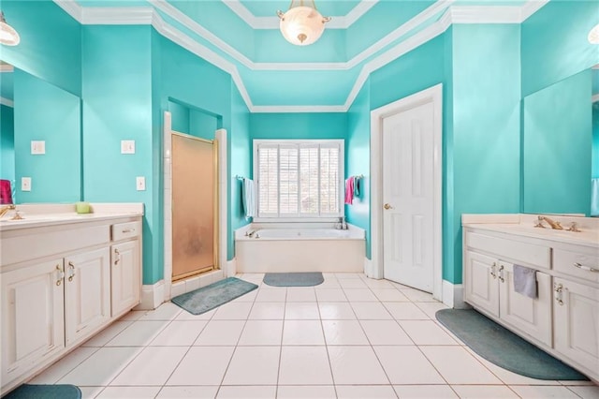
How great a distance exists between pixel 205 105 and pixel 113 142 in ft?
3.31

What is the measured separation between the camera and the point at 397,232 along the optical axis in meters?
2.84

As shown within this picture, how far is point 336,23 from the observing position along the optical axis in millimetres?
2871

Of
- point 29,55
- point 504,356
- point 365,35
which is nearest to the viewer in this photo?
point 504,356

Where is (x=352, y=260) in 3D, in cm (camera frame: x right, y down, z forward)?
(72, 84, 325)

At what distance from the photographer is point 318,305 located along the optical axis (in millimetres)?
2291

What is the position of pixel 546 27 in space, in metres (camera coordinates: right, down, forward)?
(2.08, -1.45, 2.01)

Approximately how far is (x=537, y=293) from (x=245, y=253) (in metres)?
2.84

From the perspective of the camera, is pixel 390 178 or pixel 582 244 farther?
pixel 390 178

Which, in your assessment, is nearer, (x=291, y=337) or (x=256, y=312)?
(x=291, y=337)

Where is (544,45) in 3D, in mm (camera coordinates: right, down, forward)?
(2082, -1310, 2031)

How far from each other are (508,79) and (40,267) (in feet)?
12.6

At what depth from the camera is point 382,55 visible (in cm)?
272

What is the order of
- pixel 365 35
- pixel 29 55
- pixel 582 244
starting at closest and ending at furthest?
pixel 582 244 → pixel 29 55 → pixel 365 35

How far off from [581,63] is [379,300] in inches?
98.9

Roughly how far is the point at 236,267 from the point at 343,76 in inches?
115

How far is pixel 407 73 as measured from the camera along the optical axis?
8.53 feet

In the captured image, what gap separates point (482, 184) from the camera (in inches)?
88.0

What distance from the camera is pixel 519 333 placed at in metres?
1.66

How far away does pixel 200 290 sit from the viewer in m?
2.62

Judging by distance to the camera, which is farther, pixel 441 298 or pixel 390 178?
pixel 390 178

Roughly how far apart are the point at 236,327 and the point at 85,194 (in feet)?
6.05

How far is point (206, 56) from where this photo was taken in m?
2.69
